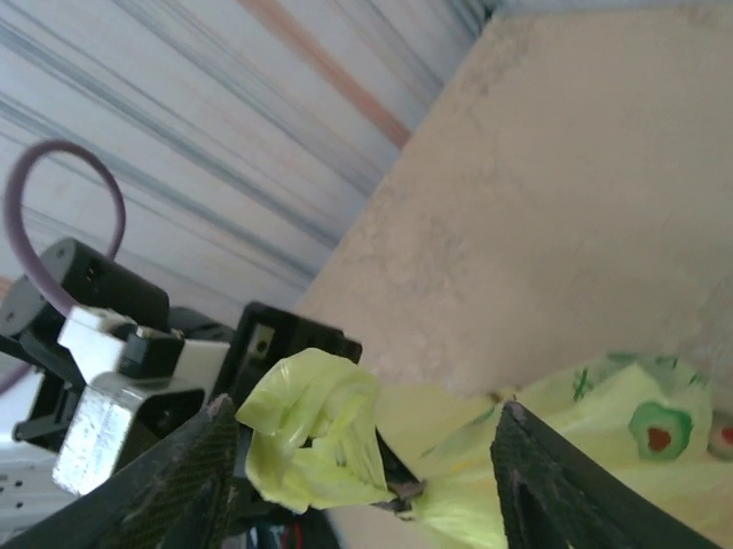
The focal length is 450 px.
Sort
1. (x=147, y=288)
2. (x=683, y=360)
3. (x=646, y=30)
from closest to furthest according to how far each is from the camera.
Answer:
(x=147, y=288) < (x=683, y=360) < (x=646, y=30)

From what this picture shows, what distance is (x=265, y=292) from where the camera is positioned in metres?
0.811

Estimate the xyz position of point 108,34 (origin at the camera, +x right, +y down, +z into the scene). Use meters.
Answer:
(-0.318, -0.295, 0.556)

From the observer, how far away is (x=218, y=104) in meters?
0.650

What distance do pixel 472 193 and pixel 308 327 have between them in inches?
16.65

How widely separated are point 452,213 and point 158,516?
0.566m

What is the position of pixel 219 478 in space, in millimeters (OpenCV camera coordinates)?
(-29, 41, 89)

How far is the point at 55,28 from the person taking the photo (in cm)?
53.0

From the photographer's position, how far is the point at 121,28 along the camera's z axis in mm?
560

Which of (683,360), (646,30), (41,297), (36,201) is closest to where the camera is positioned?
(41,297)

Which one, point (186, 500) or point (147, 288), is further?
point (147, 288)

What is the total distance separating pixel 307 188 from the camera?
770 mm

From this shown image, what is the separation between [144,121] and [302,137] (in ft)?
0.764

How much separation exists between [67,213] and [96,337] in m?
0.550

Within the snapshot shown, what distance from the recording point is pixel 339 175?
0.789 meters

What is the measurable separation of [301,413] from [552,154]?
0.480 metres

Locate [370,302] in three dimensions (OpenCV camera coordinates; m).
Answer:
(0.009, 0.044, 0.640)

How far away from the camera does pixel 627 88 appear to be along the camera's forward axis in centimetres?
49.8

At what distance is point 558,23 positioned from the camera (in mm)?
619

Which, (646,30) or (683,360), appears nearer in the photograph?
(683,360)

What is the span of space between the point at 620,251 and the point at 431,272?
224 mm

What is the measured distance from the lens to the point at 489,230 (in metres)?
0.548

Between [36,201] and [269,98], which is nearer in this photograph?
[36,201]
